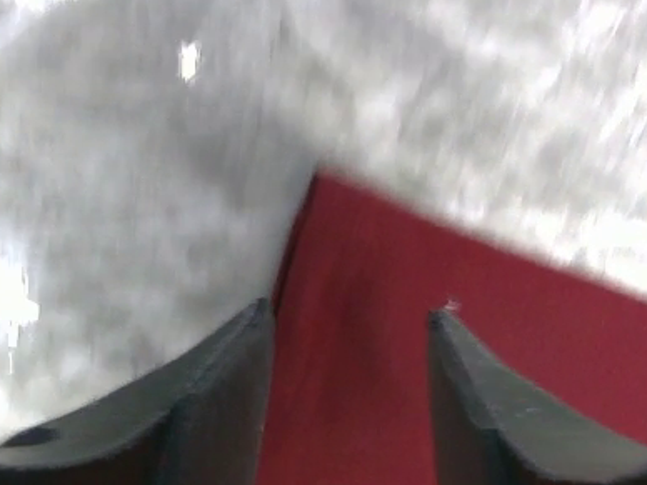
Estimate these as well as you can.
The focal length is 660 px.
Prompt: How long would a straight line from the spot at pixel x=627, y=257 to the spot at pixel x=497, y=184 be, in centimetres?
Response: ~6.2 centimetres

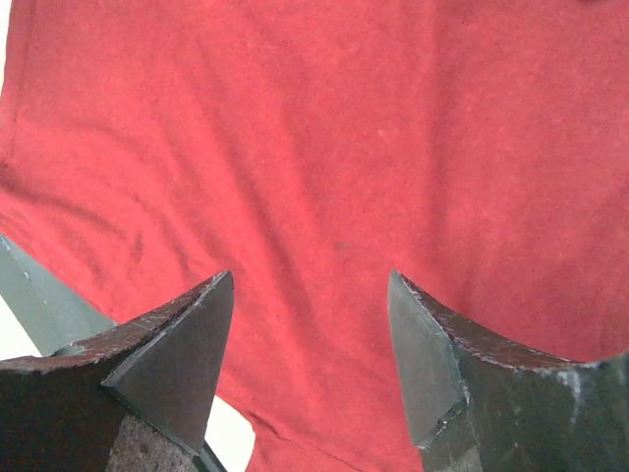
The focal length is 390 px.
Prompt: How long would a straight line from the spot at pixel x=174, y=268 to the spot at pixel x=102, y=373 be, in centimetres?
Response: ~27.9 centimetres

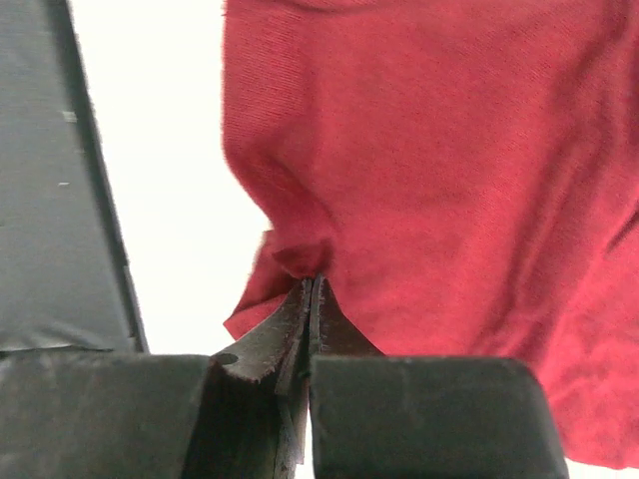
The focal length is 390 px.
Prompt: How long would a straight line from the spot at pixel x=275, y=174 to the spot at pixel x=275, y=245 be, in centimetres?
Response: ~2.9 centimetres

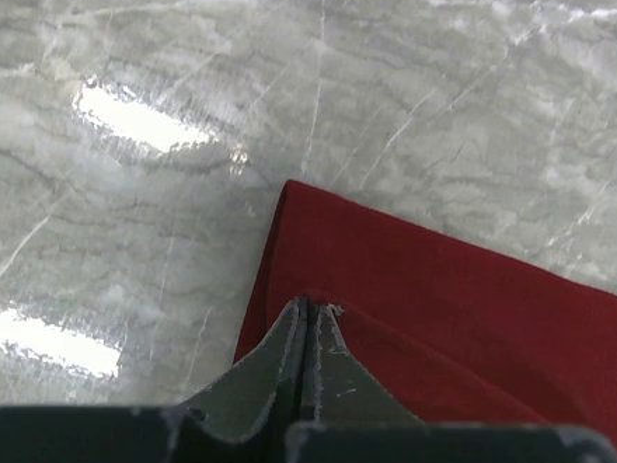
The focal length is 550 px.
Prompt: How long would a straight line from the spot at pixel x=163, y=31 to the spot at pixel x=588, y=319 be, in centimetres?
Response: ~21.5 centimetres

